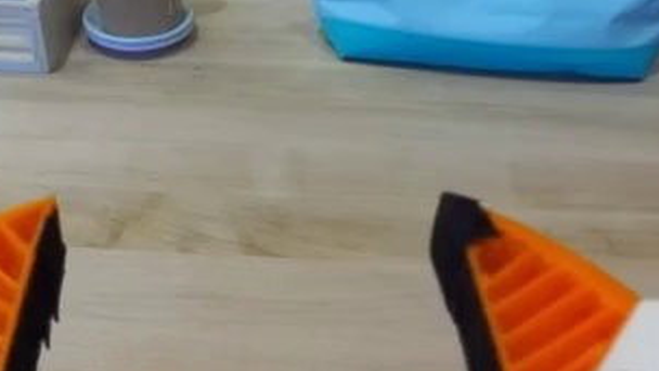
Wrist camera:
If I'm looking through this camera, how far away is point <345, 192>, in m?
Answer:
About 0.443 metres from the camera.
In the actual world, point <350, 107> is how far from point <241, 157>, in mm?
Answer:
Approximately 86 millimetres.
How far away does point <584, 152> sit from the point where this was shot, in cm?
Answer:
Roughly 48.7 centimetres from the viewpoint.
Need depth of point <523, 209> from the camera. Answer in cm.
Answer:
It's roughly 44.3 centimetres from the lens.
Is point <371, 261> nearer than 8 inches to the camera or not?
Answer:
no
